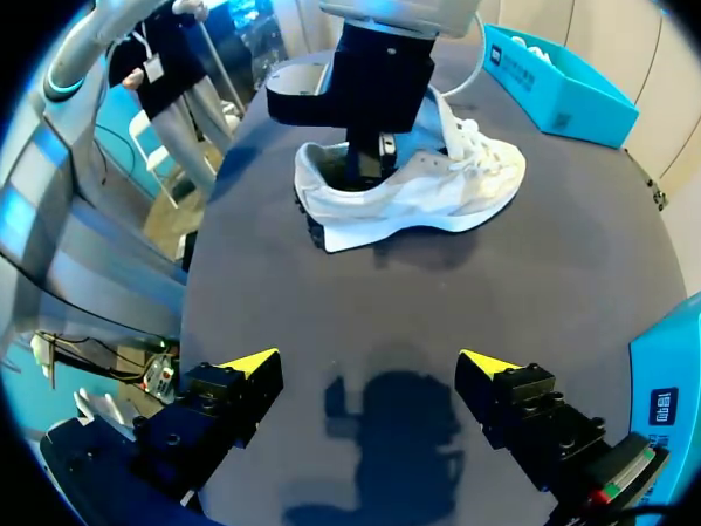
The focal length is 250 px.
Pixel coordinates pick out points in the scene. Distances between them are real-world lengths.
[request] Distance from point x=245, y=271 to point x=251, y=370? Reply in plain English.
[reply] Taking depth into account, point x=251, y=370 and point x=245, y=271 are 24.8cm apart.
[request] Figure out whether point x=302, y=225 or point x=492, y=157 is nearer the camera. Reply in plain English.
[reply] Depth-wise, of point x=492, y=157 and point x=302, y=225, the nearer is point x=492, y=157.
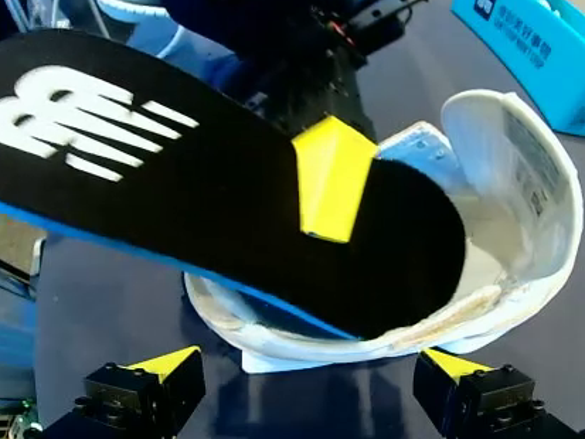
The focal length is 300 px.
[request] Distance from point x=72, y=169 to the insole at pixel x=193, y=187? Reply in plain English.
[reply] Taking depth into account, the insole at pixel x=193, y=187 and point x=72, y=169 are 3.3cm apart.
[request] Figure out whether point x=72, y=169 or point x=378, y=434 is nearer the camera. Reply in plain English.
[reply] Depth-wise, of point x=378, y=434 and point x=72, y=169, the nearer is point x=72, y=169.
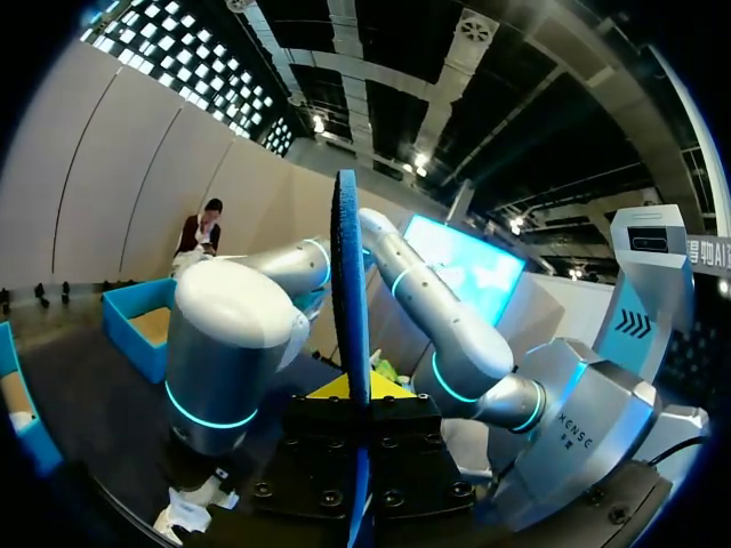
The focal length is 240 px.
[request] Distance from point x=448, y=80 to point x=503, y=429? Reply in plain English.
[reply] Taking depth into account, point x=503, y=429 and point x=448, y=80 are 562.4cm apart.
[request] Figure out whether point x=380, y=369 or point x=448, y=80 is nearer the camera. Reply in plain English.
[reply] Depth-wise, of point x=448, y=80 and point x=380, y=369, the nearer is point x=380, y=369.
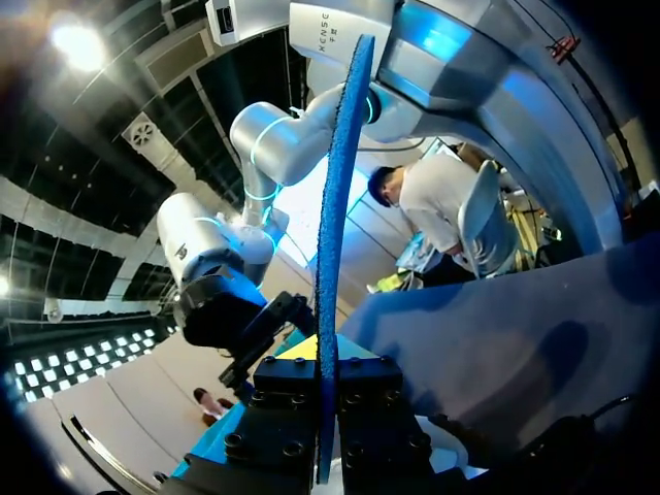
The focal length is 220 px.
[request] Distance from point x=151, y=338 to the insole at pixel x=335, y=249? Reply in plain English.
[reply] Taking depth into account, the insole at pixel x=335, y=249 and point x=151, y=338 are 695.8cm apart.
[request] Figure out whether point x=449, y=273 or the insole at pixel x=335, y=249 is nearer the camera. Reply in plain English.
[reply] Depth-wise, of the insole at pixel x=335, y=249 and point x=449, y=273, the nearer is the insole at pixel x=335, y=249.
